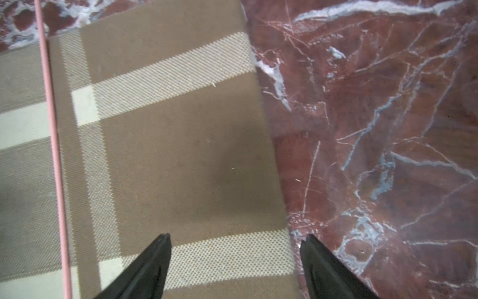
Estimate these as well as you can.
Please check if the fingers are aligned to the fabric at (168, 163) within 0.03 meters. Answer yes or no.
No
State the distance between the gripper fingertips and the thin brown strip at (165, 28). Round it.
0.18 meters
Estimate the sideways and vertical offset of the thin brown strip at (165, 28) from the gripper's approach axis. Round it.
Left by 0.07 meters, then up by 0.11 meters
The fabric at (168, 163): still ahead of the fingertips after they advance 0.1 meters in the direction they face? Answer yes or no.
No
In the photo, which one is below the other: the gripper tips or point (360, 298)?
Point (360, 298)
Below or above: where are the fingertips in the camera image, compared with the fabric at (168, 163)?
Below
